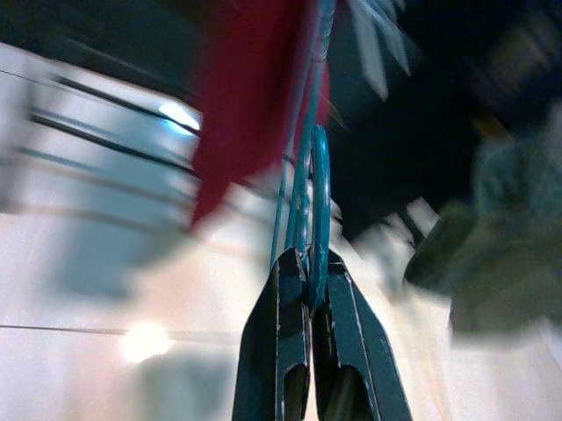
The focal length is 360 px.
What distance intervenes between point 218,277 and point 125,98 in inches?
20.93

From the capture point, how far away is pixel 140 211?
0.854 meters

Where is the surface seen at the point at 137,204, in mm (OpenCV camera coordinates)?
(-349, -3, 860)

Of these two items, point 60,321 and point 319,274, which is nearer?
point 319,274

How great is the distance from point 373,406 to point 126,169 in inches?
36.07

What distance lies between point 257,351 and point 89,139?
0.939 m

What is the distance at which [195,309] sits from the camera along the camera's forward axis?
2.671 ft

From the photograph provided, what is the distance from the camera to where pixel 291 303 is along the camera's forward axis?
0.077 metres

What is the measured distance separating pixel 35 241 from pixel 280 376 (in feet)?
2.796

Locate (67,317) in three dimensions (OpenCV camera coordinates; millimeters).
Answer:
(-423, 218, 699)

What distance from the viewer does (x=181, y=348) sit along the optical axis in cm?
77.2

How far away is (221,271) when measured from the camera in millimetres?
870

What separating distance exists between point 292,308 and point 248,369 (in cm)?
1.5

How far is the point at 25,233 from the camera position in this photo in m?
0.741

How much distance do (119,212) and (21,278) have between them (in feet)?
0.752

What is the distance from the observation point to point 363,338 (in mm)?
70

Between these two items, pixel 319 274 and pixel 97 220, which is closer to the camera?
pixel 319 274

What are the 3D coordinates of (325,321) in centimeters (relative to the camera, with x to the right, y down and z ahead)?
(0.9, 2.4, 7.5)

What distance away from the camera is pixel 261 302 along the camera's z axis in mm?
82

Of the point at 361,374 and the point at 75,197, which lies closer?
the point at 361,374

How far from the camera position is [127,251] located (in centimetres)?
81.2
